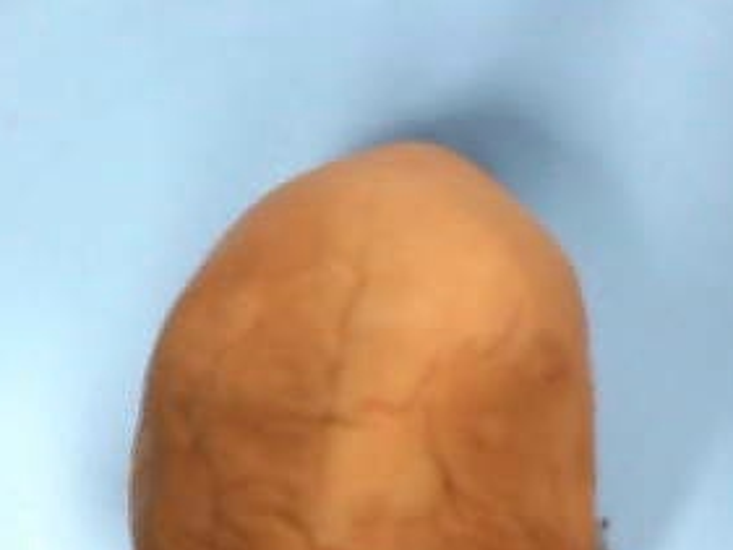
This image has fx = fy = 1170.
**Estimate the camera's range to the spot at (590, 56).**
I'd estimate 6.3 in.

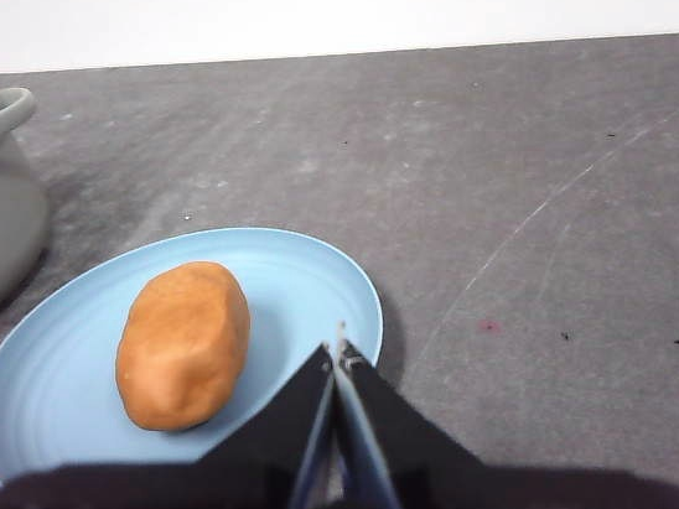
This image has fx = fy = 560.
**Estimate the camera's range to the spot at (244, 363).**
I'd estimate 11.5 in.

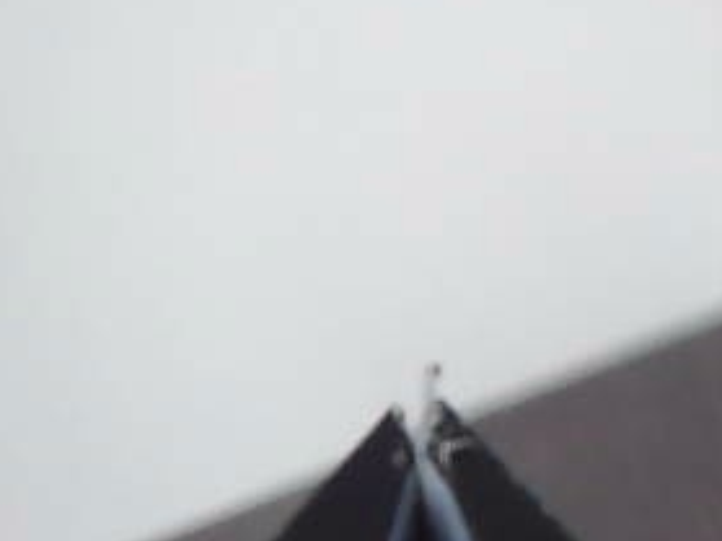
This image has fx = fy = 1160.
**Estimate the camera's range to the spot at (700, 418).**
I'd estimate 28.0 in.

